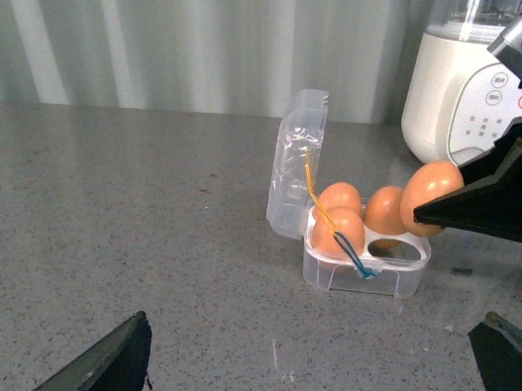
Question: To put the egg at [438, 178] at the box at [398, 266], which way in the frame must it move? Pick up or down.
A: down B: up
Answer: A

Question: Is the egg at [438, 178] positioned on the right of my jaws?
A: Yes B: No
Answer: A

Question: Sideways direction to move the gripper toward the box at [398, 266]?
A: left B: right
Answer: B

